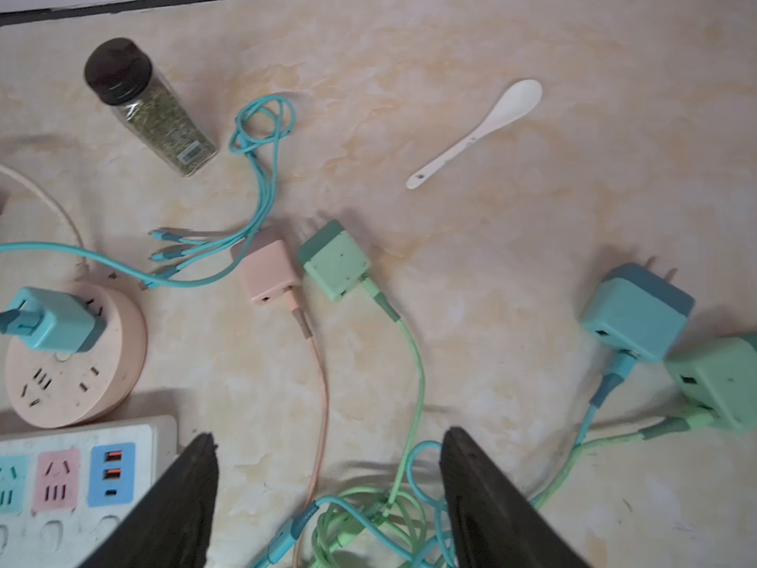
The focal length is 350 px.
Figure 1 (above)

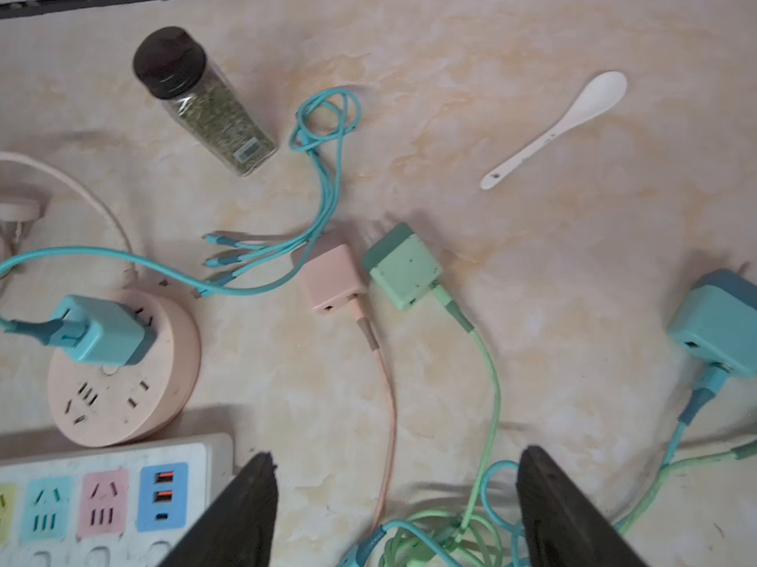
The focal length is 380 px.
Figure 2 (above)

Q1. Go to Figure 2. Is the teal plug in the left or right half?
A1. left

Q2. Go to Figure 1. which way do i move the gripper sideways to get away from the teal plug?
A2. right

